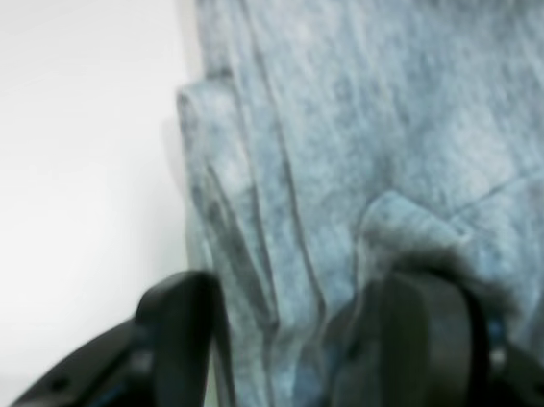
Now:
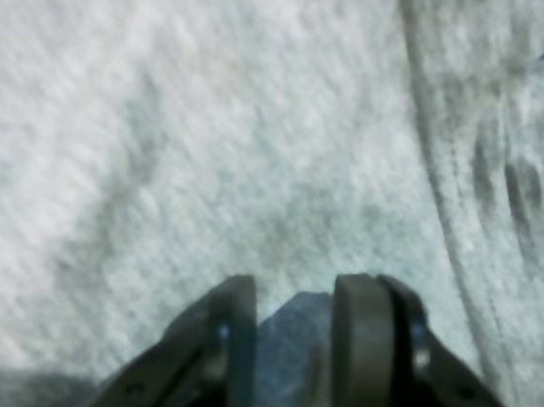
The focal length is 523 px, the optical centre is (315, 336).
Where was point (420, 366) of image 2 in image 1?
on the gripper
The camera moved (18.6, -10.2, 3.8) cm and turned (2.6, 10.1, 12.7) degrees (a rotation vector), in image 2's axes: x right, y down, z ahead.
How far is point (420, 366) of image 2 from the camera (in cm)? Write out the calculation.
In image 1: it moves with the camera, so can't triangulate
Depth by eye ~ 8.5 cm
